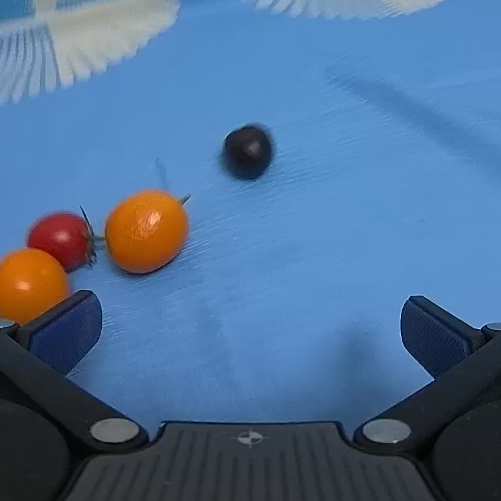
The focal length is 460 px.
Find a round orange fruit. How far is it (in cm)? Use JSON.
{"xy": [148, 224], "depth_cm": 19.8}
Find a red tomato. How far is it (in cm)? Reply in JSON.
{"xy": [65, 236], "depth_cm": 20.4}
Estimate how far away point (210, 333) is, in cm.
18.3
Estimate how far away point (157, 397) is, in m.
0.16
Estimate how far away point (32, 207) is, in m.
0.24
